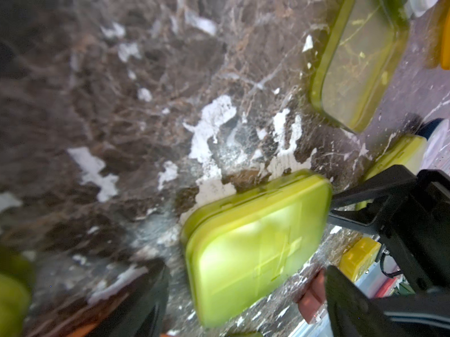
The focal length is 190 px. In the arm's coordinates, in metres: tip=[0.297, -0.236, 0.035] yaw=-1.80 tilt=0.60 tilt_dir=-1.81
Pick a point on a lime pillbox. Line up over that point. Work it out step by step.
Lime pillbox: at (254, 247)
Going straight down, the gripper lands at: (243, 270)
Error right in the image ≈ 0.007 m
Error up in the image ≈ 0.011 m
Image right, in the arm's axes = (cos(yaw), sin(yaw)) = (cos(-1.80), sin(-1.80)) = (-0.227, -0.974)
Image up, in the arm's axes = (-sin(yaw), cos(yaw)) = (0.974, -0.227)
Move = error right * image right + error up * image up = 0.007 * (-0.227, -0.974) + 0.011 * (0.974, -0.227) = (0.009, -0.009) m
New position = tip + move = (0.297, -0.236) + (0.009, -0.009) = (0.306, -0.245) m
Distance to move = sqrt(0.009^2 + (-0.009)^2) = 0.013 m
Lined up to begin with (within 0.02 m)? 0.013 < 0.02, so yes
